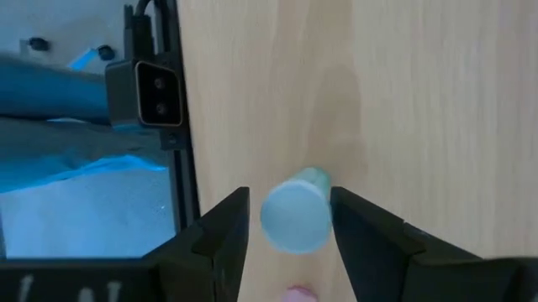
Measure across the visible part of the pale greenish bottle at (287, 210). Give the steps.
Actual size: about 2.2 cm
Edge pixels: (260, 211), (330, 209)
Apparent size = sqrt((330 - 260)^2 + (211 - 209)^2) = 70 px
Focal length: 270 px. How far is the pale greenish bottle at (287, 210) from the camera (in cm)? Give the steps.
Distance from the camera = focal length * actual size / apparent size = 270 * 2.2 / 70 = 8.5 cm
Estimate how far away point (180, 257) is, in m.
0.050
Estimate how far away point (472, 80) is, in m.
0.132
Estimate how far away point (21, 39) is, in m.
1.422
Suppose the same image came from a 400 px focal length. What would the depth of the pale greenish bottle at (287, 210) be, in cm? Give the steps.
Distance from the camera = focal length * actual size / apparent size = 400 * 2.2 / 70 = 12.6 cm
